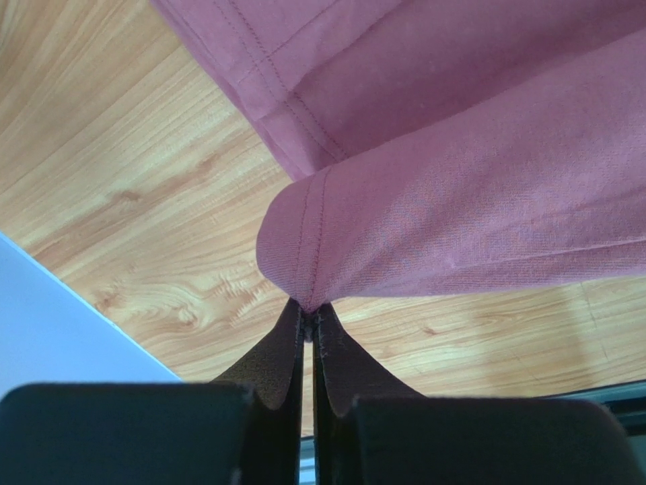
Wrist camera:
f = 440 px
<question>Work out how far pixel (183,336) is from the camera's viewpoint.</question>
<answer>It's roughly 0.326 meters from the lens.</answer>
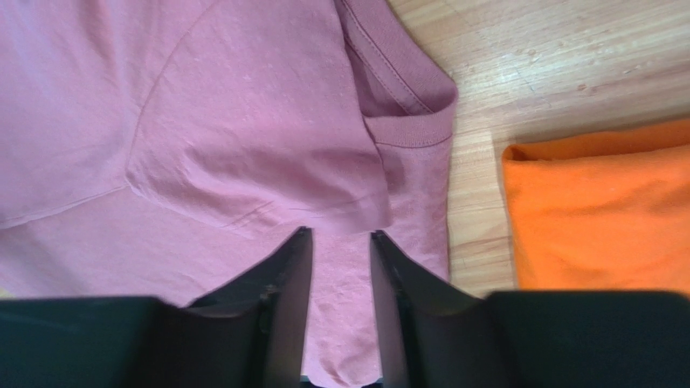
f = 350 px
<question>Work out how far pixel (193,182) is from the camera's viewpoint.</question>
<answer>It's roughly 0.285 meters from the lens.</answer>
